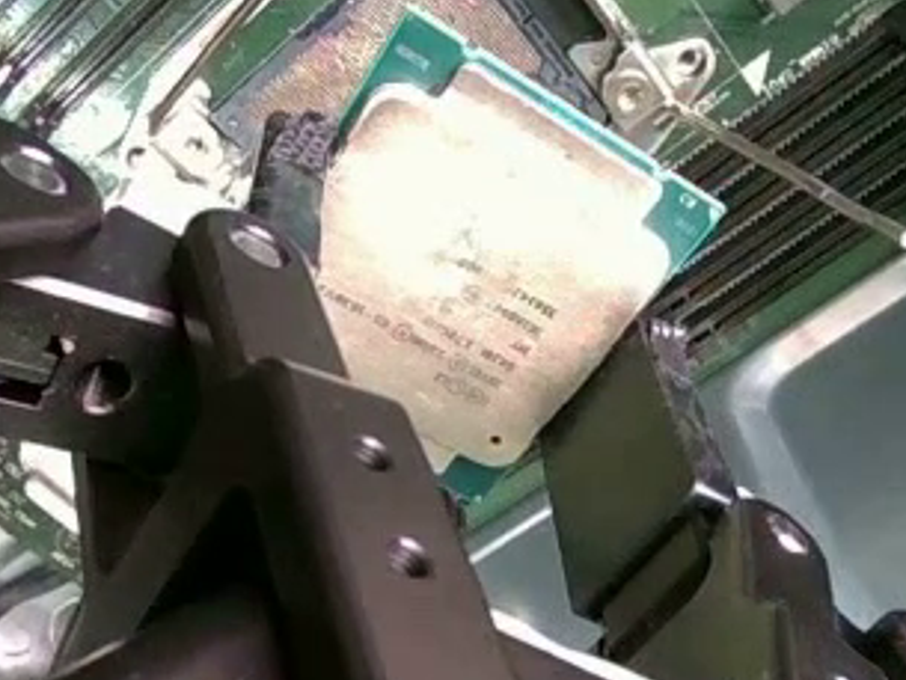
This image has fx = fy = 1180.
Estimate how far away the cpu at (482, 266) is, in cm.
15.5
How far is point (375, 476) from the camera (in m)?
0.088
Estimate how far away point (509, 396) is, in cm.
16.0
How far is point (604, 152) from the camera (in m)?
0.141
